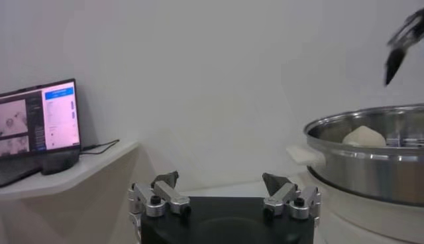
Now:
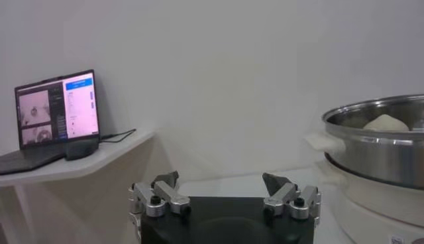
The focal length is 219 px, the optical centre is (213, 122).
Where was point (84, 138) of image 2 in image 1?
[64, 149]
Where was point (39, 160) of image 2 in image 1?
[13, 175]
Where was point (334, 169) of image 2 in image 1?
[316, 182]
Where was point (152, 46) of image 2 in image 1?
[136, 55]
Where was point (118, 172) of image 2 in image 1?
[101, 183]
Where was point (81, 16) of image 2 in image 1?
[62, 23]
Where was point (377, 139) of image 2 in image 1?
[355, 154]
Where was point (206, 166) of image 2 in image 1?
[191, 176]
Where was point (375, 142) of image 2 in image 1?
[353, 157]
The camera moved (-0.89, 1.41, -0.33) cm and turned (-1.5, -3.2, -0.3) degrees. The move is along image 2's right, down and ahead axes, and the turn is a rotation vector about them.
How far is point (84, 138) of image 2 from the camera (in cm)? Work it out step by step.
Same point in image 1: (64, 149)
Lens distortion: small
Corrected for the turn = (64, 149) rotated by (1.5, 3.2, 0.3) degrees = (82, 142)
Shift in y = 142 - 138 = 4 px, too small to triangulate
Depth ≈ 76.1 cm
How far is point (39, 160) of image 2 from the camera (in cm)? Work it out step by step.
Same point in image 1: (13, 175)
Lens distortion: small
Corrected for the turn = (13, 175) rotated by (1.5, 3.2, 0.3) degrees = (35, 166)
Shift in y = 166 - 160 = 6 px, too small to triangulate
Depth ≈ 57.7 cm
